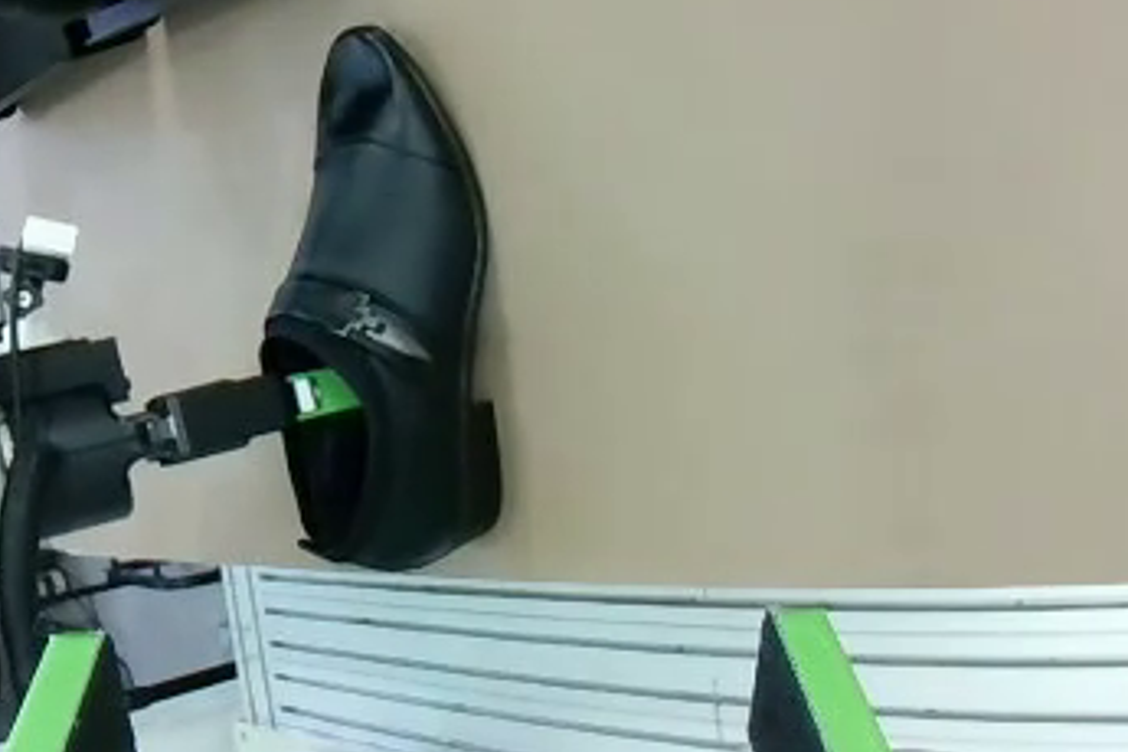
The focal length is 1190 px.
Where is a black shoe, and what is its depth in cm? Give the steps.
Location: (397, 482)
Endpoints: (358, 31), (389, 566)
Size in pixels = sqrt((389 - 358)^2 + (566 - 31)^2) = 536 px
True size: about 26.8 cm
Depth = focal length * true size / size in pixels = 1190 * 26.8 / 536 = 59.5 cm
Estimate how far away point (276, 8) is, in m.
0.698
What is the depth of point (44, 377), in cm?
53.3
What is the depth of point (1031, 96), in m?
0.385
